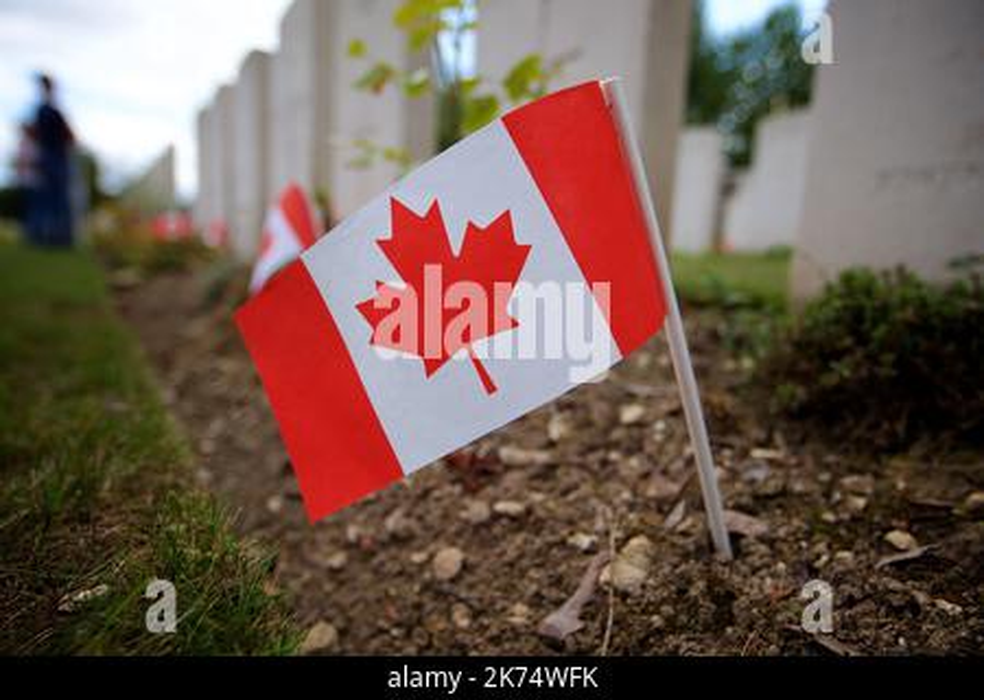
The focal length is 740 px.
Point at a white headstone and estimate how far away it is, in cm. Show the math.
Location: (250, 154)
Edge pixels: (246, 259), (254, 51)
Size in pixels = sqrt((254 - 246)^2 + (259 - 51)^2) = 208 px
Real size ≈ 76.0 cm
Distance from the camera = focal length * real size / size in pixels = 740 * 76.0 / 208 = 270.4 cm
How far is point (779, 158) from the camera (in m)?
3.011
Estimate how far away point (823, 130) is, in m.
0.860
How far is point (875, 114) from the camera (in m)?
0.811
